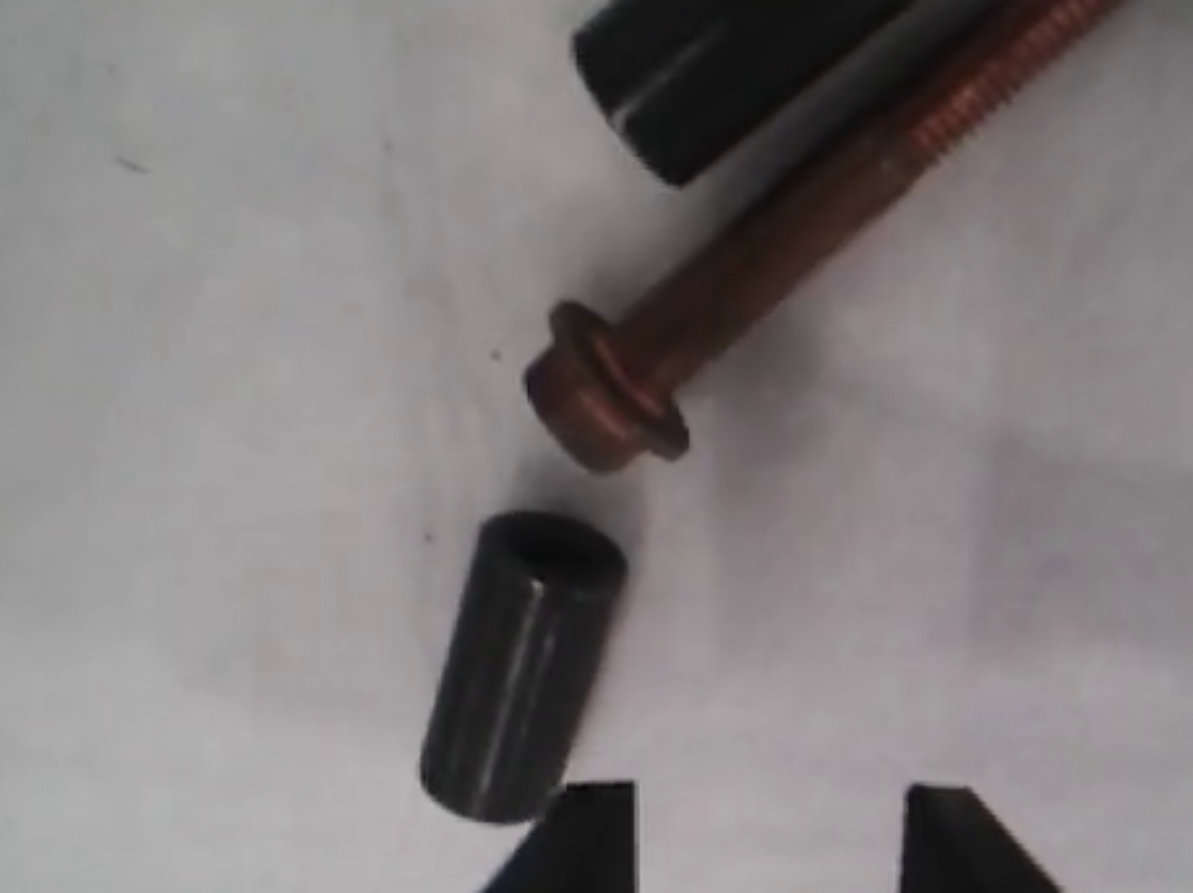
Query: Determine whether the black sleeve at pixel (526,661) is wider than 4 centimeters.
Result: Nope
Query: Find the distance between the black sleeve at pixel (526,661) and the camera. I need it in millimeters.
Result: Approximately 151 millimeters.
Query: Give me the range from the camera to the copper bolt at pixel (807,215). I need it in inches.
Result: It's about 5.2 inches away.
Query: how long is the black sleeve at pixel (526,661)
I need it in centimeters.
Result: Maybe 3.9 centimeters.
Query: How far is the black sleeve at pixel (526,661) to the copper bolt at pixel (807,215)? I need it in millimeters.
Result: roughly 60 millimeters
